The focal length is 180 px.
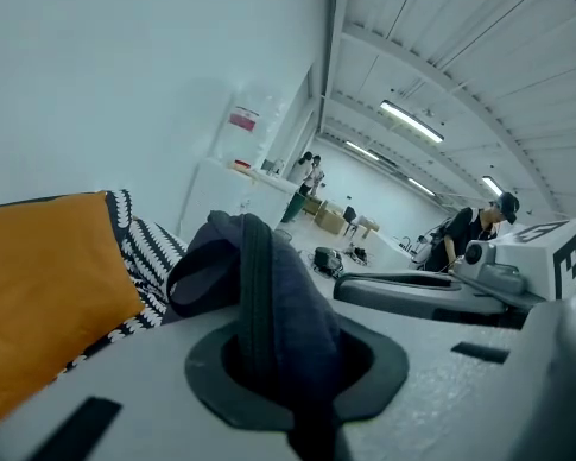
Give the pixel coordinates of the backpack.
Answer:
(257, 298)

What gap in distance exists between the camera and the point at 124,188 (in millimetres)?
536

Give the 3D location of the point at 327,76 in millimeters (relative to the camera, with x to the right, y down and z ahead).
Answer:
(709, -2690, 2456)

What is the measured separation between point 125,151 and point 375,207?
5.599m

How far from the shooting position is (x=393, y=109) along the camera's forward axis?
214.9cm

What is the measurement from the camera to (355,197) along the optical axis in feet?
16.533

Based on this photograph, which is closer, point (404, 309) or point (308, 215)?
point (404, 309)

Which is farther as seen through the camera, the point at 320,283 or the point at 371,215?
the point at 371,215

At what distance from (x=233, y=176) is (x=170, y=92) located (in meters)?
0.486

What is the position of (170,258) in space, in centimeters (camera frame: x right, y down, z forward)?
(-39.9, 10.3, 54.8)

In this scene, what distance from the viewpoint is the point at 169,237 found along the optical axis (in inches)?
23.83

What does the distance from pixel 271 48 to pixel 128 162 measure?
3.739ft

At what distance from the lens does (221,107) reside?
82.5 centimetres

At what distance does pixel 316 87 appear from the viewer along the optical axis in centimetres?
266.9

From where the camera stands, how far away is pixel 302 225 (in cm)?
404.2

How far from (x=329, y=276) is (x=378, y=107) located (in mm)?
3309

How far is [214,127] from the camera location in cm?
87.6

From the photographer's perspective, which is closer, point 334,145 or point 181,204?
point 181,204
